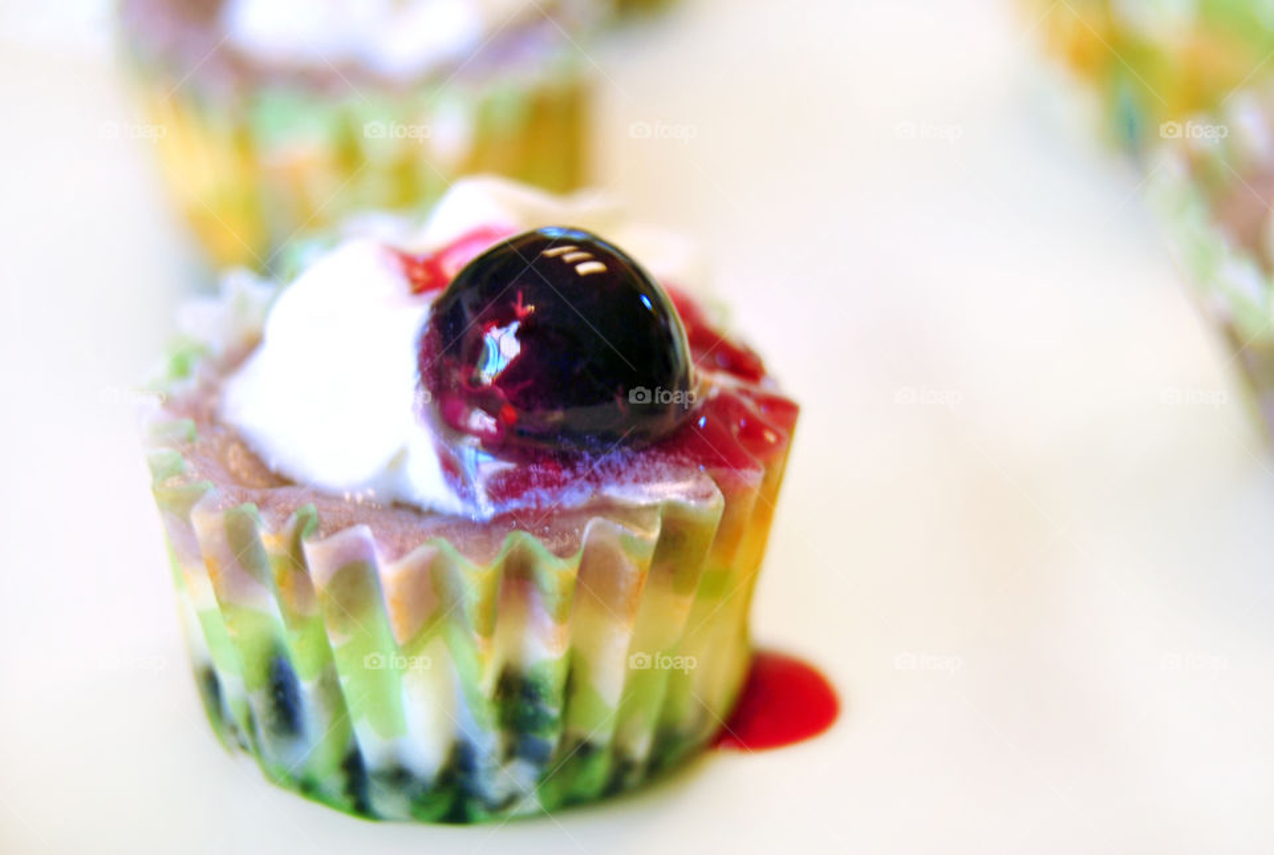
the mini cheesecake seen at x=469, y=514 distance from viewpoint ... 0.14 meters
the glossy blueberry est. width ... 0.02 meters
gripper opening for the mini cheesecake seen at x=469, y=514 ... 0.05 meters
